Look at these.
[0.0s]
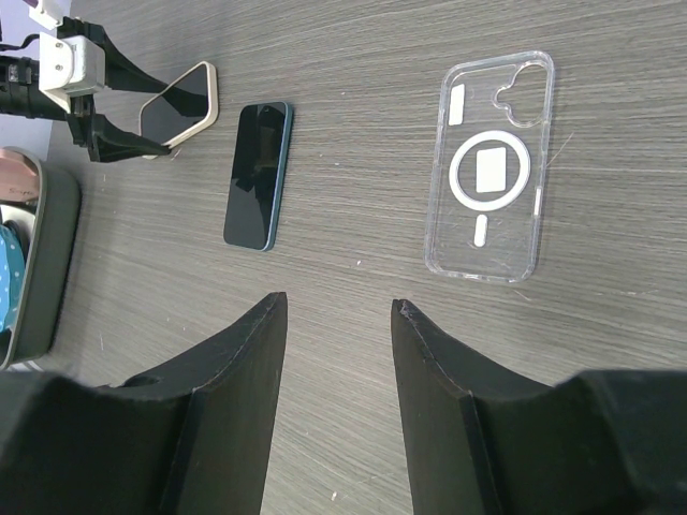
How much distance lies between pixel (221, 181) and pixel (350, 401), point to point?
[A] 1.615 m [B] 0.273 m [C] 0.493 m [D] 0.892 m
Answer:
B
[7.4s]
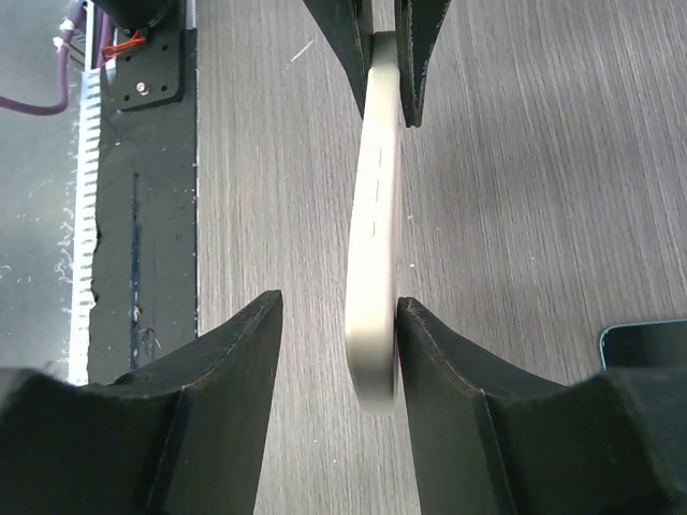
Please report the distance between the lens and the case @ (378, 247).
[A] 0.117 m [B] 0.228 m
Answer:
A
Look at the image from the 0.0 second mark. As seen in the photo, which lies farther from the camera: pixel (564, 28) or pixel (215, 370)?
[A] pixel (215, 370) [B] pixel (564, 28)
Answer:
B
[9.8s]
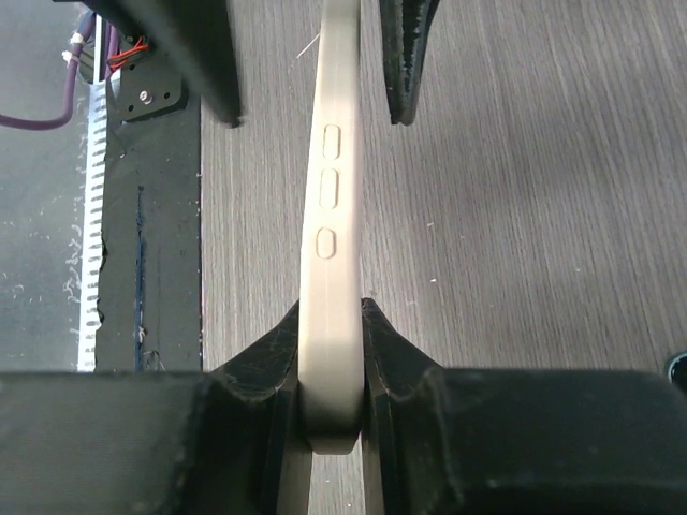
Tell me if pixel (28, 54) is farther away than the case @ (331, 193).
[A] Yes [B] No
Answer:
A
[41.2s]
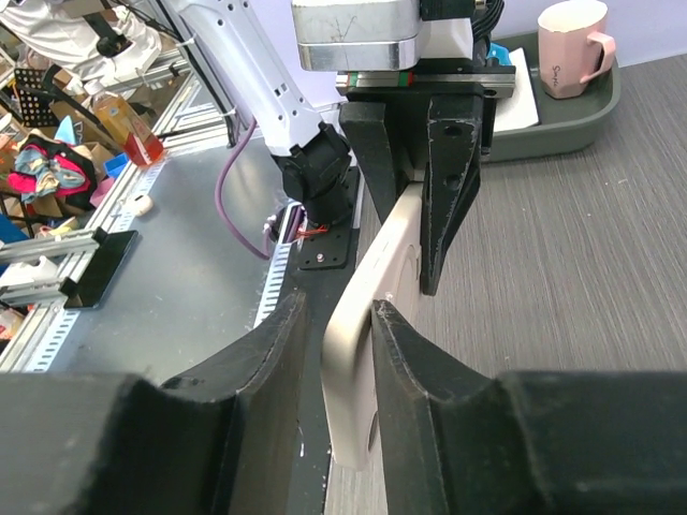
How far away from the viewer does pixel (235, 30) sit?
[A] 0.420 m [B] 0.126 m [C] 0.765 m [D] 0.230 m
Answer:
A
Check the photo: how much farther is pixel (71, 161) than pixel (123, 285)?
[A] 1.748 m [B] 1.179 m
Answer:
A
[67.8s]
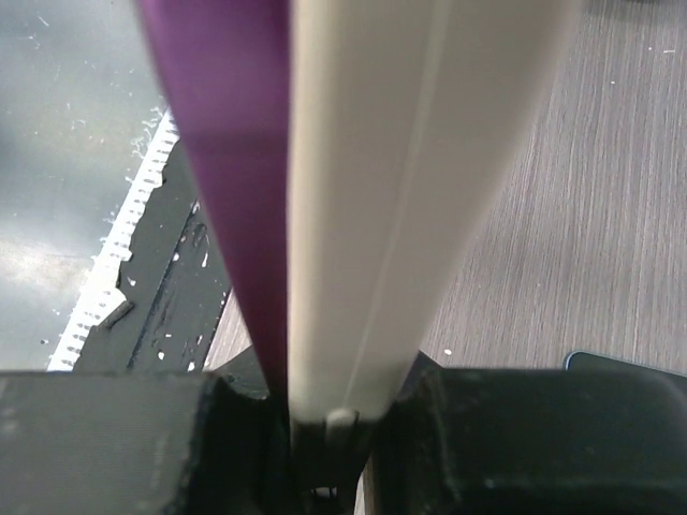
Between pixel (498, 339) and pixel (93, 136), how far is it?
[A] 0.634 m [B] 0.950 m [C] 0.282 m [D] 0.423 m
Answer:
D
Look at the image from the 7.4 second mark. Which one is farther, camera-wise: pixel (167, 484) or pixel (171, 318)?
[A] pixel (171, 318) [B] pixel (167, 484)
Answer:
A
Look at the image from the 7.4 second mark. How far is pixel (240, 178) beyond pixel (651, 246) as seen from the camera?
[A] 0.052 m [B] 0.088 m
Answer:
B
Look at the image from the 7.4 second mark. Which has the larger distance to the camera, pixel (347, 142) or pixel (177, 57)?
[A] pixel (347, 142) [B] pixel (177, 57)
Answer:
B
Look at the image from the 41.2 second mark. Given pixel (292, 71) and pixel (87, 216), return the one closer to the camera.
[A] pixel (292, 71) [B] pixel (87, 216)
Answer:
A
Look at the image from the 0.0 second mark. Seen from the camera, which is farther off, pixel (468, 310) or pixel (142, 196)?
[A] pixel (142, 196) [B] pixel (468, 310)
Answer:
A
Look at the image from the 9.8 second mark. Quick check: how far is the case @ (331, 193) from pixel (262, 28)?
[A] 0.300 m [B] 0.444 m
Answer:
A
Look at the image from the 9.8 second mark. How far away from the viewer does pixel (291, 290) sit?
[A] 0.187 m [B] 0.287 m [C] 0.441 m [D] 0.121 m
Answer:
B
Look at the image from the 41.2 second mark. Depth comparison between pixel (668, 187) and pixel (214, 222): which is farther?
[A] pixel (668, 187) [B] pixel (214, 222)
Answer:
B
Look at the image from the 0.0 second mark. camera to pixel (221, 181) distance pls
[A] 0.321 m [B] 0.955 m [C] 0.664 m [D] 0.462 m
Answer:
D
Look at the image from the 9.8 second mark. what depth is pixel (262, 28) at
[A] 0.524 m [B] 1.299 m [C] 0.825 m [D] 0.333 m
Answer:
D
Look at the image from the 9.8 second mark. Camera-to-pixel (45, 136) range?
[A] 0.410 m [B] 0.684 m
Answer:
A
